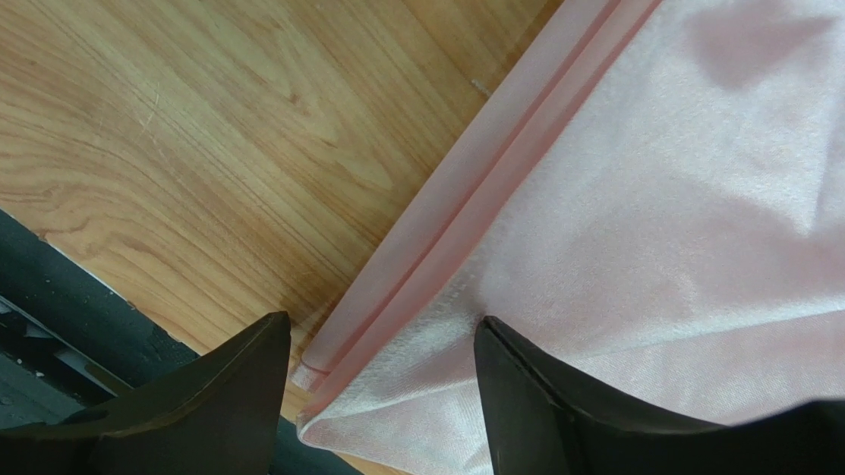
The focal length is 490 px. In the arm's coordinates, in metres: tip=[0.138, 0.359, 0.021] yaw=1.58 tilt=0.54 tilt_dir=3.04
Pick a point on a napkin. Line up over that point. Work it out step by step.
Napkin: pixel (677, 228)
Spot straight below the gripper: (378, 320)
Error right in the image ≈ 0.091 m
Error up in the image ≈ 0.028 m
Image right, in the arm's axes = (cos(yaw), sin(yaw)) = (cos(1.58), sin(1.58)) = (-0.009, 1.000)
Image up, in the arm's axes = (-sin(yaw), cos(yaw)) = (-1.000, -0.009)
Move = error right × image right + error up × image up = 0.091 × (-0.009, 1.000) + 0.028 × (-1.000, -0.009) = (-0.029, 0.091) m
Goal = tip + move = (0.138, 0.359) + (-0.029, 0.091) = (0.109, 0.450) m
Distance to move = √((-0.029)² + 0.091²) = 0.096 m
Lined up to begin with (within 0.02 m)? 0.096 ≥ 0.02, so no
